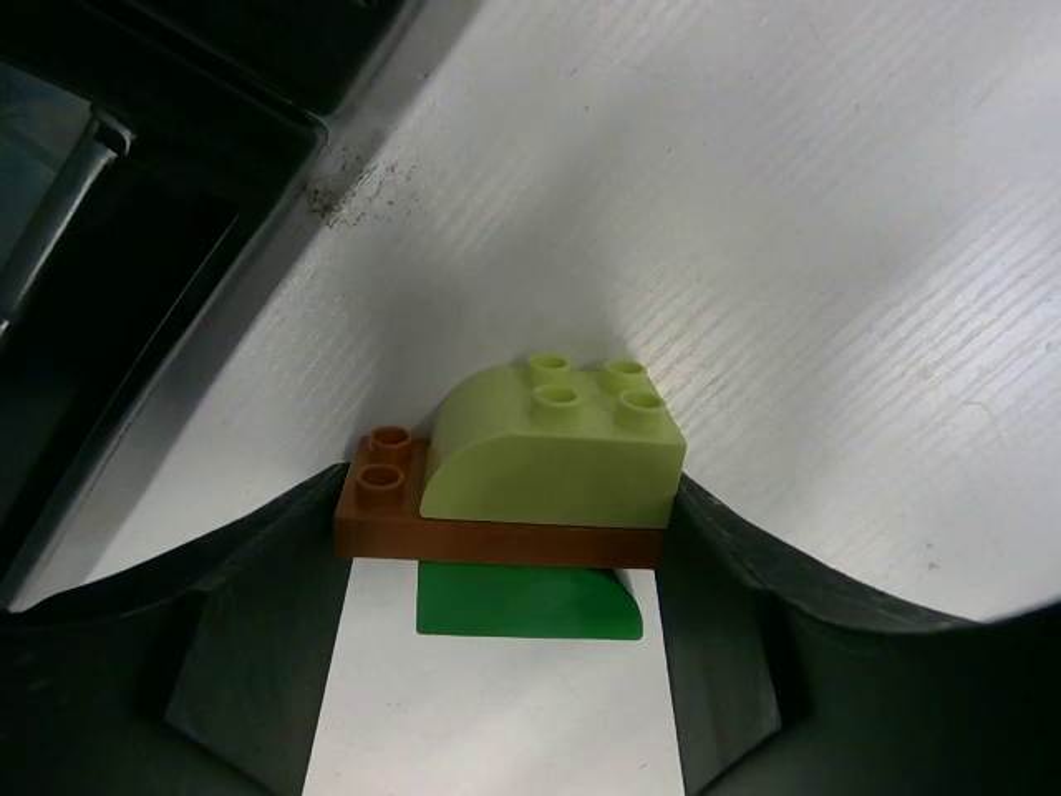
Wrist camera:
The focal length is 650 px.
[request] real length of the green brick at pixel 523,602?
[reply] It's about 4.4 cm long.
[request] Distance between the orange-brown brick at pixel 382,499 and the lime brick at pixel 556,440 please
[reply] ~3.5 cm
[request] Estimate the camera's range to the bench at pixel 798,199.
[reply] 13.0 cm.
